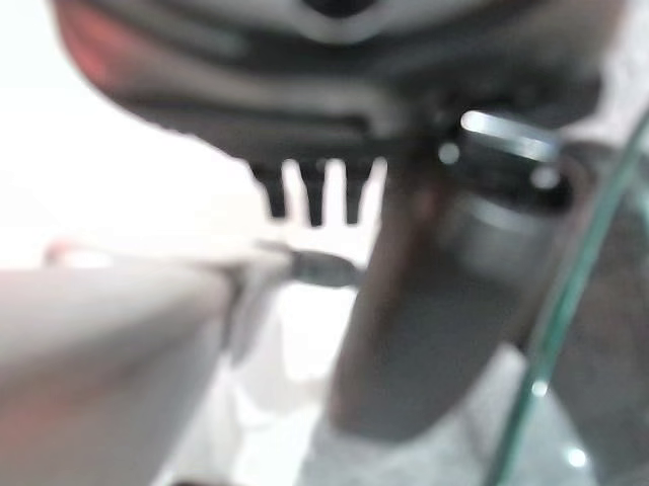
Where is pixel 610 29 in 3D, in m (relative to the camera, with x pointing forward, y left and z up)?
(0.038, -0.035, 0.029)

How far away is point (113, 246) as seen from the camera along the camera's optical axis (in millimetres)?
85

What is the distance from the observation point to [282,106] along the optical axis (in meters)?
0.051

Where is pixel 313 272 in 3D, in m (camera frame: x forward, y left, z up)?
(0.176, 0.014, -0.010)

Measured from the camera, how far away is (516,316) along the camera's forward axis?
0.069 metres

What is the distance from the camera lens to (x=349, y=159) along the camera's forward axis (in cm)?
6.2

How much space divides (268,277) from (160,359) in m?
0.044

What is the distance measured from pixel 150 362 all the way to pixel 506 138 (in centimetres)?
7.7

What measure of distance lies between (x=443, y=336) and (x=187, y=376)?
6.2 cm

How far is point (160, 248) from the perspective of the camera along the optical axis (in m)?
0.090

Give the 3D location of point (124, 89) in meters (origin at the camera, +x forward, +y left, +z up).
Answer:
(0.052, 0.037, 0.028)

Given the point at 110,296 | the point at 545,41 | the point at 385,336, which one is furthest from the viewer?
the point at 385,336

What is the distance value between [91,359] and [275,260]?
64 mm

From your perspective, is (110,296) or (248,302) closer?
(110,296)

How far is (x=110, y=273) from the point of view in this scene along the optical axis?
67 mm

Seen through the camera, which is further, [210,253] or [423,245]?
[210,253]

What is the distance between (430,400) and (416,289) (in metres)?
0.052

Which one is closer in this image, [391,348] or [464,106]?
[464,106]

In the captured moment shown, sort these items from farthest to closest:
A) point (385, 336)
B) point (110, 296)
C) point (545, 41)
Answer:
point (385, 336) → point (110, 296) → point (545, 41)

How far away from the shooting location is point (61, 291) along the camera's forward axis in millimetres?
58

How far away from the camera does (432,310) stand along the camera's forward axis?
0.239 ft

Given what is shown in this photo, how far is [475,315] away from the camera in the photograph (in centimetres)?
7.0

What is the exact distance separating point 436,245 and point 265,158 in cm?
4.0
